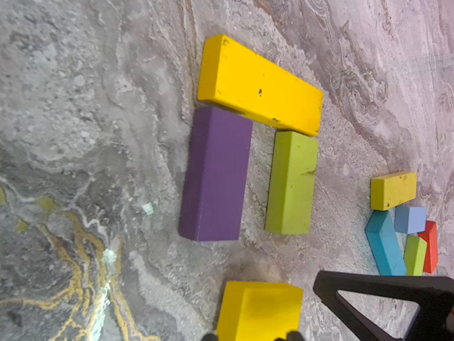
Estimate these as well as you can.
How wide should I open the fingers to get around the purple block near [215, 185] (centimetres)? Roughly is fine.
It's about 3 cm across.

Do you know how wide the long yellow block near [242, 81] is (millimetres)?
It's about 32 mm across.

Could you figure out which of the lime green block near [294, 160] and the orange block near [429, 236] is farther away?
It's the orange block.

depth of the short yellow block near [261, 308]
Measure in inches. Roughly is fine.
Around 7 in.

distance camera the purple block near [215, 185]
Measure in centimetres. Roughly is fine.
The camera is 15 cm from the purple block near [215, 185].

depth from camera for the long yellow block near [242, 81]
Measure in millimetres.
The long yellow block near [242, 81] sits about 159 mm away.

